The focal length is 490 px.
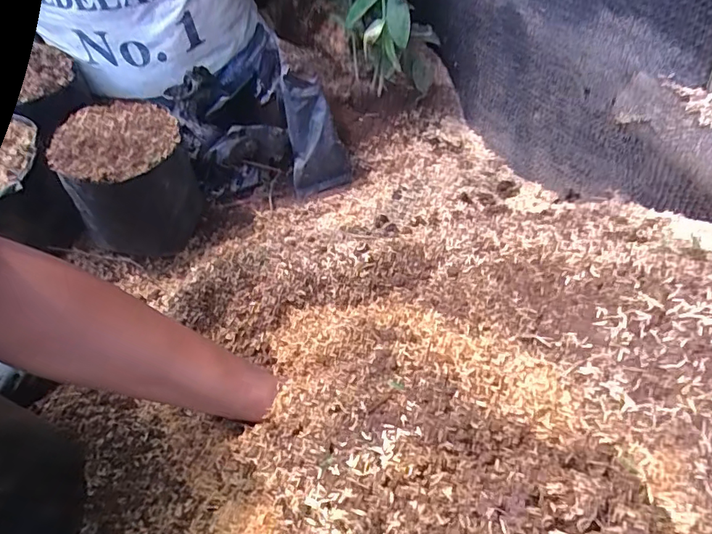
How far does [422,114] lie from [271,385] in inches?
25.12

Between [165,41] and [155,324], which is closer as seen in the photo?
[155,324]

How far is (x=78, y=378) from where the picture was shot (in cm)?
37.5

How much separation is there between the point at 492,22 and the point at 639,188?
1.150 feet

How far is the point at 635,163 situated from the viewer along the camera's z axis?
1.867ft

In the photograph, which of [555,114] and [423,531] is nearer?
[423,531]

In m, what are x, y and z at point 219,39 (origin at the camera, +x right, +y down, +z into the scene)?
(-0.229, -0.383, 0.825)

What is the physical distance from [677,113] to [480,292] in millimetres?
283

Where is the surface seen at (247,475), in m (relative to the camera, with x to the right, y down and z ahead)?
(-0.089, 0.171, 0.403)

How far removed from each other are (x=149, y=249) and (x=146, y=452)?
310 mm

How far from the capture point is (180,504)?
1.384ft

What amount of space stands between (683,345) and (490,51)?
0.596 m

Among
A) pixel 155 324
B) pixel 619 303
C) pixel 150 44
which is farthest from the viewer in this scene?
pixel 150 44

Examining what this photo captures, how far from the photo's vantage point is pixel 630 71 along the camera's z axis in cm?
54.8

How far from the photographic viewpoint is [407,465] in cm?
33.5

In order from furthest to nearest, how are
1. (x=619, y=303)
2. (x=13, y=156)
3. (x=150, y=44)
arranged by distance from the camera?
(x=150, y=44) > (x=13, y=156) > (x=619, y=303)

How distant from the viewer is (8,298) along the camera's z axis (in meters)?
0.342

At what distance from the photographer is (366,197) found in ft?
2.515

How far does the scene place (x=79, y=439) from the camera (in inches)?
19.21

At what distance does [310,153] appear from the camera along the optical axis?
0.798 meters

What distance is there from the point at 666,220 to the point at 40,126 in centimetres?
78.8

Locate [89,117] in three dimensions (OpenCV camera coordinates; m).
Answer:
(-0.367, -0.206, 0.675)

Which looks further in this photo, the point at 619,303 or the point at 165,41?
the point at 165,41
